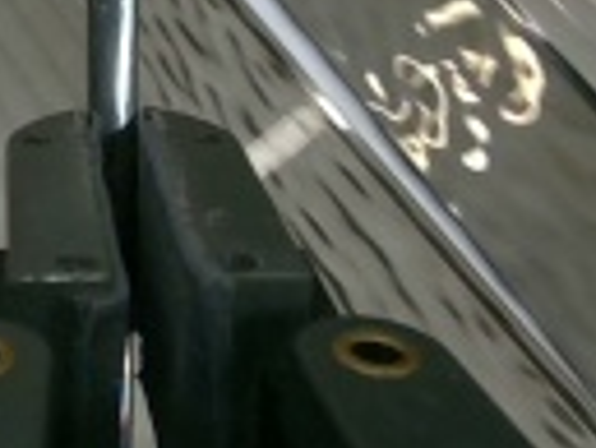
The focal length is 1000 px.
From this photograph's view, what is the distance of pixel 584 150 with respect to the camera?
0.752ft

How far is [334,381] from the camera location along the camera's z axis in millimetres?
71

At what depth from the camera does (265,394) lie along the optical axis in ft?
0.257

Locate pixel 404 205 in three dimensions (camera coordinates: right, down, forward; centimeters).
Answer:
(1.9, -0.4, 20.7)

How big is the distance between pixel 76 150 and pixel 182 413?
27mm

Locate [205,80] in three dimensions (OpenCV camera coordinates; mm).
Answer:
(-22, -35, 246)

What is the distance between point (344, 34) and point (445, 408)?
220 mm

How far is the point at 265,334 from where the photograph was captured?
0.254ft

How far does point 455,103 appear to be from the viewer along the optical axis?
0.257 metres

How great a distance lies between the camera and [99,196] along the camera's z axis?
87 mm

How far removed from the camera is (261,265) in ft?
0.255

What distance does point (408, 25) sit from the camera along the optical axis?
10.02 inches

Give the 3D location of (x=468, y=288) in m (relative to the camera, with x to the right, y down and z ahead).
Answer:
(0.030, 0.012, 0.205)

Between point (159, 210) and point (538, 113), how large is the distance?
0.526 ft

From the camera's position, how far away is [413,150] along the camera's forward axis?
283 millimetres

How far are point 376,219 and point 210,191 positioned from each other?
132 mm
